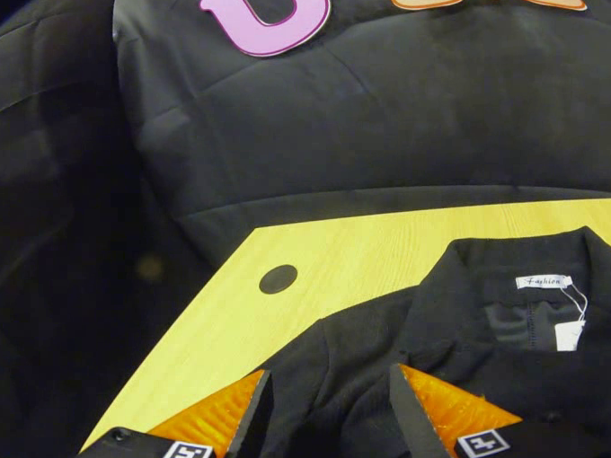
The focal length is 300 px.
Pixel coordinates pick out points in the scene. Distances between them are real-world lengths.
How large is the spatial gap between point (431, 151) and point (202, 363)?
465 millimetres

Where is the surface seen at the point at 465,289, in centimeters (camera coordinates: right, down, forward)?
(12.9, 5.1, 20.9)

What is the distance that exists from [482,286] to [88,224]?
730 mm

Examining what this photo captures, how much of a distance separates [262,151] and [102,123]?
0.474 meters

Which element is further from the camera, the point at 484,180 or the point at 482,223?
the point at 484,180

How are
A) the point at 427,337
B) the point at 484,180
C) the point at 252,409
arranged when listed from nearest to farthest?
the point at 252,409, the point at 427,337, the point at 484,180

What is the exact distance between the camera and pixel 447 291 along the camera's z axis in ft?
0.705

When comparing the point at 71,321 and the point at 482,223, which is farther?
the point at 71,321

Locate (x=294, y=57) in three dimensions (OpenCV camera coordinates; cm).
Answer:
(-2.4, -35.1, 44.5)

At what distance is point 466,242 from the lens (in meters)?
0.253

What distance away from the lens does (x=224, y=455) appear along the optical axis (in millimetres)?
58

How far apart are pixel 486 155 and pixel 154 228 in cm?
77.4

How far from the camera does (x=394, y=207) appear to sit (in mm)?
536

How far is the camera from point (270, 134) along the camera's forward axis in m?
0.552

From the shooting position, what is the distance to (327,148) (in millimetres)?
527

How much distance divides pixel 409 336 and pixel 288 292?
5.72 inches

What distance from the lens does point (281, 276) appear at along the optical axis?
33.7 centimetres

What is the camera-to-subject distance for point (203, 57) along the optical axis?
50.0cm

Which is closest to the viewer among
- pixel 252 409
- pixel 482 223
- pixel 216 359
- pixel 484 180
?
pixel 252 409

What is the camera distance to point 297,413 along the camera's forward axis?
0.517 ft

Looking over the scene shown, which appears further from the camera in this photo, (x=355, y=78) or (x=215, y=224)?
(x=215, y=224)

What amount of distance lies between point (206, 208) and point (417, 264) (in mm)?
594

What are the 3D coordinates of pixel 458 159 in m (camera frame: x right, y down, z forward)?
(0.243, -0.137, 0.424)
